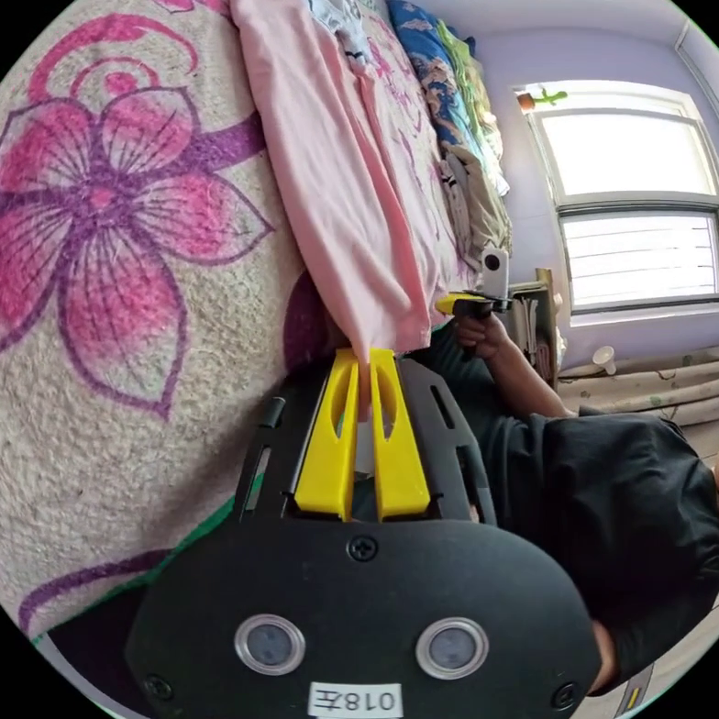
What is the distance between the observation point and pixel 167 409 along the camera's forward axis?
0.078 metres

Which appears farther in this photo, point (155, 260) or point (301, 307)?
point (301, 307)

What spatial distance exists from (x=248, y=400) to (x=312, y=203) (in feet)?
0.356

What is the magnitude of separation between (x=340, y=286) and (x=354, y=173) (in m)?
0.123

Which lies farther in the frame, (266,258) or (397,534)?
(266,258)

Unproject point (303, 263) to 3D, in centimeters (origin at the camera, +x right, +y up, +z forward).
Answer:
(-3.2, 5.4, 13.9)

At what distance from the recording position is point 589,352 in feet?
3.945

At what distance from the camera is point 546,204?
105.4 cm

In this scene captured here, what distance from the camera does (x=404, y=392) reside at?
0.097 meters

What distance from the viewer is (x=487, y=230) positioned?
0.568m

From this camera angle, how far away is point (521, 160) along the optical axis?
101.0 centimetres

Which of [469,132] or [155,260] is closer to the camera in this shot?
[155,260]

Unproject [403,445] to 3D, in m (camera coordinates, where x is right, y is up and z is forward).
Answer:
(0.014, -0.027, 0.077)

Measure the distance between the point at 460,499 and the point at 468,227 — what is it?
0.718 m

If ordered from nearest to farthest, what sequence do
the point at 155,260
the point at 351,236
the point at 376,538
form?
the point at 376,538 < the point at 155,260 < the point at 351,236

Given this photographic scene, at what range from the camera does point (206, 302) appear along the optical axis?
0.090 m

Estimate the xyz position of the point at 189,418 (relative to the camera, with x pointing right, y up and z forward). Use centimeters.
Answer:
(-6.5, -2.3, 8.6)

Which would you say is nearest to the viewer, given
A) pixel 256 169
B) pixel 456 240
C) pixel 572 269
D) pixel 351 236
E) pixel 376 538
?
pixel 376 538

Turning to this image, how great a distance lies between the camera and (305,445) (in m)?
0.078

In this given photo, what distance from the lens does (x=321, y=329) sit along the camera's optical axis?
6.05 inches

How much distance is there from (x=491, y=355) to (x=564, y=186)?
1.497m

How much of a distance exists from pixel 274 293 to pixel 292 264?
0.021 meters

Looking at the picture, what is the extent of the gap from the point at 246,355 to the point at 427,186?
20.82 inches
